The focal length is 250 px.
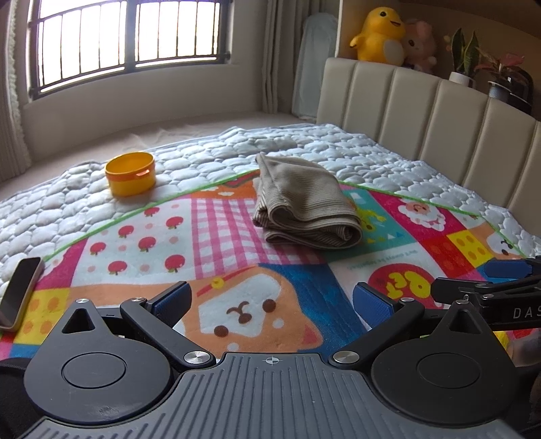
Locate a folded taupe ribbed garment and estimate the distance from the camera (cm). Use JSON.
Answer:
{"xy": [304, 206], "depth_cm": 39.2}

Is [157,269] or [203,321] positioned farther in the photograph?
[157,269]

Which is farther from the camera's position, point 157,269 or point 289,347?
point 157,269

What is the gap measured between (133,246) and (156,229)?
0.160 feet

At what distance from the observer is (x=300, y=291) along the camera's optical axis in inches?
11.74

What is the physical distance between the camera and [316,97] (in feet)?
5.229

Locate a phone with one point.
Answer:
[20,294]

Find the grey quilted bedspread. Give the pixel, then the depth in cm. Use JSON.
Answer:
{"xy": [338, 149], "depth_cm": 77.1}

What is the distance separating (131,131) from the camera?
125.8 cm

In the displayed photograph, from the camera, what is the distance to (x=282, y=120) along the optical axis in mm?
1603

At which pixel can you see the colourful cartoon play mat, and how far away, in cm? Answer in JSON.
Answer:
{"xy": [216, 257], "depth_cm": 34.1}

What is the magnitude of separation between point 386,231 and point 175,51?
1.638 metres

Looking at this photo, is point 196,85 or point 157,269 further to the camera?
point 196,85

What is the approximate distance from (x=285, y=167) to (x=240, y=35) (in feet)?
5.054

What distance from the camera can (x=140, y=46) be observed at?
112.6cm

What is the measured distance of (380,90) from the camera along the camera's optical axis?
81.2cm

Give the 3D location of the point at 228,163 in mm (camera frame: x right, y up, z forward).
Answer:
(-111, 155, 637)

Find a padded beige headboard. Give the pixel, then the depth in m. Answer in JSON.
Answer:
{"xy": [440, 125], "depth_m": 0.667}

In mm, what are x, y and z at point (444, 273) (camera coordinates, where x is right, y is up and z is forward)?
(289, -84, 344)

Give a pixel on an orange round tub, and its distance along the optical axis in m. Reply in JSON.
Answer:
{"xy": [130, 174], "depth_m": 0.458}

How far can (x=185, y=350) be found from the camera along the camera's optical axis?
6.4 centimetres

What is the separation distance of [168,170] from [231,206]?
25.1cm

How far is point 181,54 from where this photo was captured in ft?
4.298
